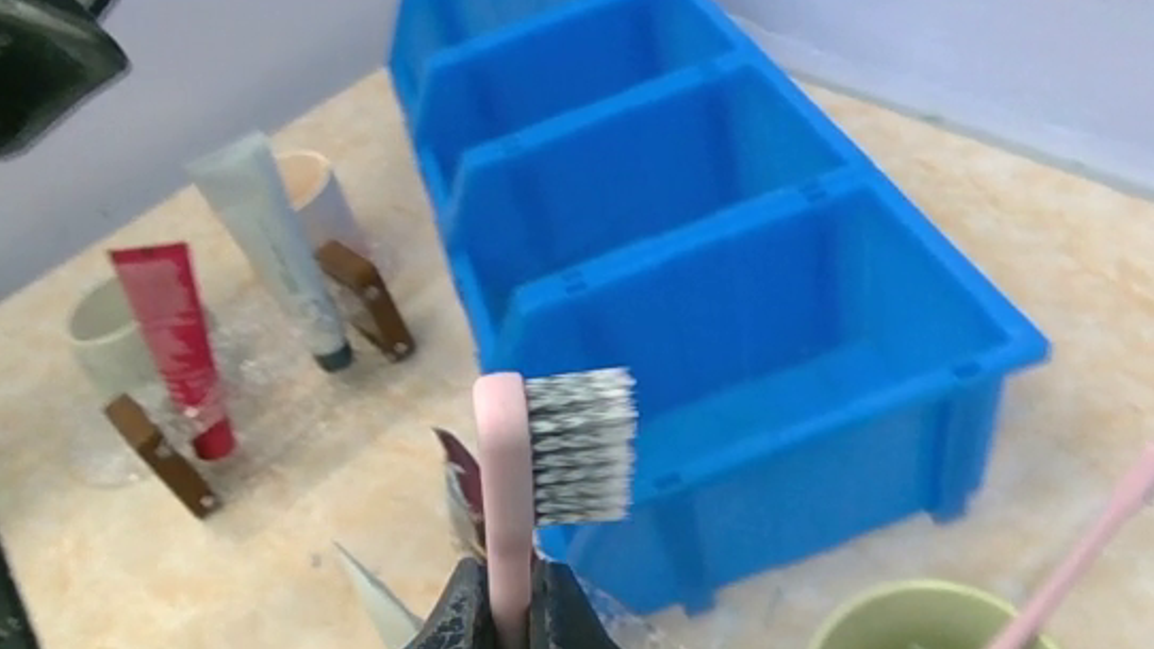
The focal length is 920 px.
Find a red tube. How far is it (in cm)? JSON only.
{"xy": [156, 279], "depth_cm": 53.6}
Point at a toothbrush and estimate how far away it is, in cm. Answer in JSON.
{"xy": [1135, 492], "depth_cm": 28.1}
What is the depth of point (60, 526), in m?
0.64
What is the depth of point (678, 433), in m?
0.55
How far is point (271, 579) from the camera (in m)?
0.56
